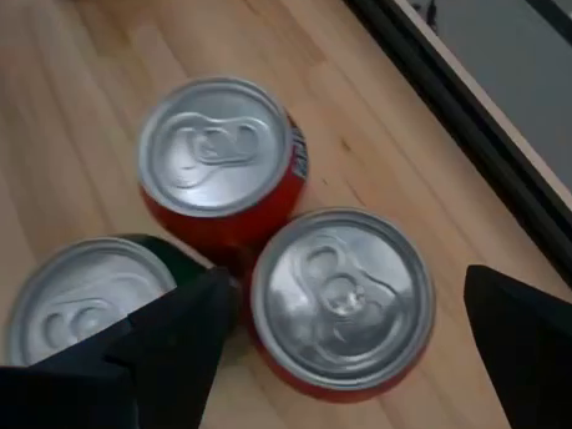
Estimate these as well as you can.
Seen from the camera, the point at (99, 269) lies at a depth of 13.3cm.
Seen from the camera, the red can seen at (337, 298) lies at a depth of 12.4cm.
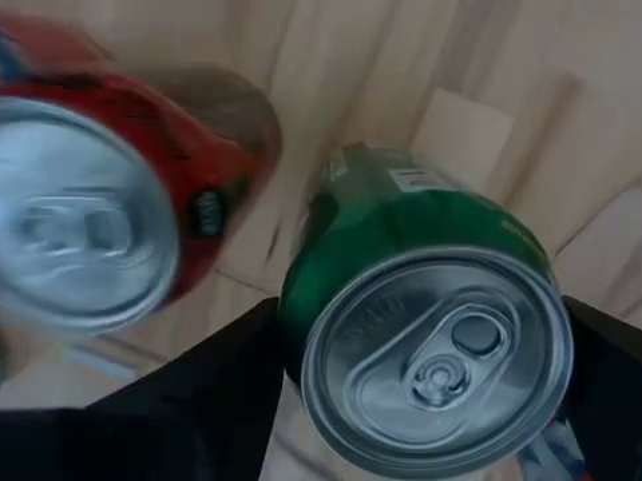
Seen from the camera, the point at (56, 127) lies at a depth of 9.5cm.
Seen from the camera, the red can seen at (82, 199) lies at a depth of 9.9cm.
